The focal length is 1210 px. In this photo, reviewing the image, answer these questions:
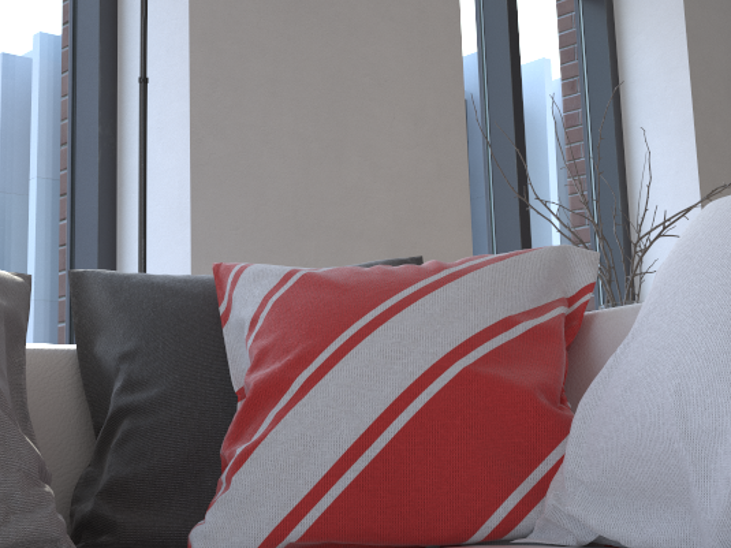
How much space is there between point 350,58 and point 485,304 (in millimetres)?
2078

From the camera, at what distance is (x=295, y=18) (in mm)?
3320

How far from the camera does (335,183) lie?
333cm

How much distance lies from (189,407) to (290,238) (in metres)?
1.65

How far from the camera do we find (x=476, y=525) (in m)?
1.32

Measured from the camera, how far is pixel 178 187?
3.06 m

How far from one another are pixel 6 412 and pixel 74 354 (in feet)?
1.13

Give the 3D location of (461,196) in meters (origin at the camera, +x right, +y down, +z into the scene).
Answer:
(0.29, -0.24, 3.66)

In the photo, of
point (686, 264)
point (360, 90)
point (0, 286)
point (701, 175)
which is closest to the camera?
point (686, 264)

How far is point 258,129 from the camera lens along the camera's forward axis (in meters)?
3.18

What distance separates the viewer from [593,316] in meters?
1.59

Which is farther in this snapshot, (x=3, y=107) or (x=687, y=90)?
(x=687, y=90)

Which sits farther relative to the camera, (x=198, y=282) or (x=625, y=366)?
(x=198, y=282)

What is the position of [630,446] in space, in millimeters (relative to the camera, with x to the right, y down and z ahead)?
(257, 167, 1164)

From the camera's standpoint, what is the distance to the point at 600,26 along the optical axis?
493cm

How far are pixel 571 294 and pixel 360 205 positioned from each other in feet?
5.94

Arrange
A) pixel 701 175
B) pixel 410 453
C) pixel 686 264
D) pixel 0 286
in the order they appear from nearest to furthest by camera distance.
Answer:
pixel 686 264 → pixel 410 453 → pixel 0 286 → pixel 701 175

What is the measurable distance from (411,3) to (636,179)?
1.57 metres

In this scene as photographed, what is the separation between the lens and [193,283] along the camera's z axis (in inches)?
68.2

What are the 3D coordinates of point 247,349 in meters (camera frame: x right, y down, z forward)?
(-0.14, 0.09, 1.53)

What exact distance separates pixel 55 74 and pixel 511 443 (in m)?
2.35

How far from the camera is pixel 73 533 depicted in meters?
1.55

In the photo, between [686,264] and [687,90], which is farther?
[687,90]
